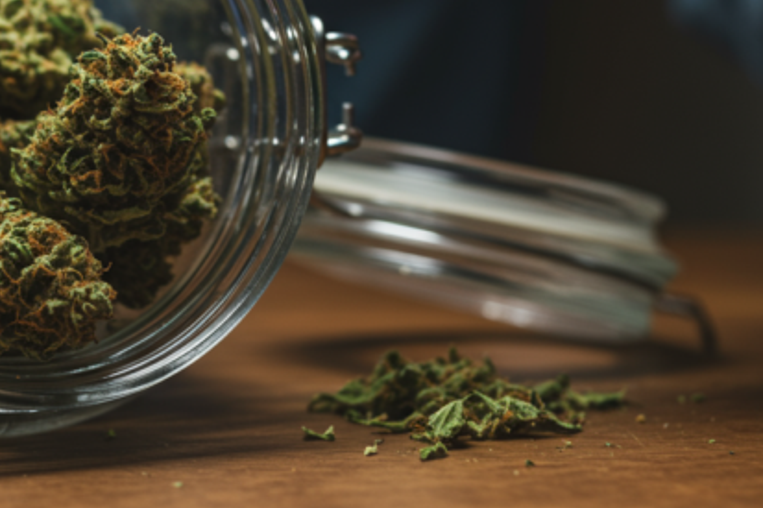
Q: camera to the glass lid at (496, 239) distance pls
Round it. Answer in a sentence.
A: From the viewpoint of this photo, the glass lid at (496, 239) is 37 cm away.
Q: If you stretched a string from the spot at pixel (494, 431) straight to the spot at pixel (545, 196), how long would it be? Round it. Answer in a sentence.
A: The segment joining the spot at pixel (494, 431) and the spot at pixel (545, 196) has a length of 7 cm.
Q: Is the spot at pixel (146, 174) nearer to the camera than the spot at pixel (545, 196), or the other way round? Answer in a sentence.
A: Of the spot at pixel (545, 196) and the spot at pixel (146, 174), the camera is closer to the spot at pixel (146, 174).
Q: Could you estimate how far the spot at pixel (494, 431) is from the camera? Round it. Tell me briefly.
A: The spot at pixel (494, 431) sits 32 cm from the camera.
Q: Say the depth of the spot at pixel (69, 30). Round it. Answer in a sentence.
A: From where the picture was taken, the spot at pixel (69, 30) is about 34 cm away.
